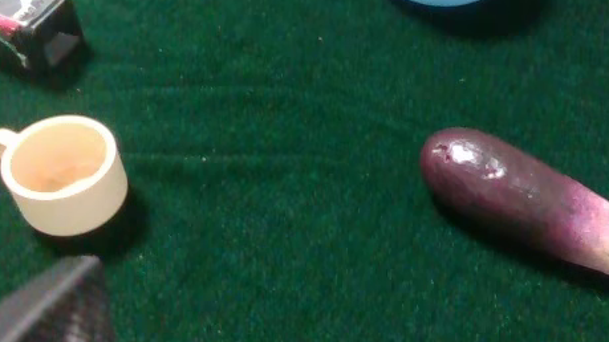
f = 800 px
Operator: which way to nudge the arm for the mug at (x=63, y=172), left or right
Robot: Left
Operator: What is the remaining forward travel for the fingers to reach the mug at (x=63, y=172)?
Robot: Around 12.0 in
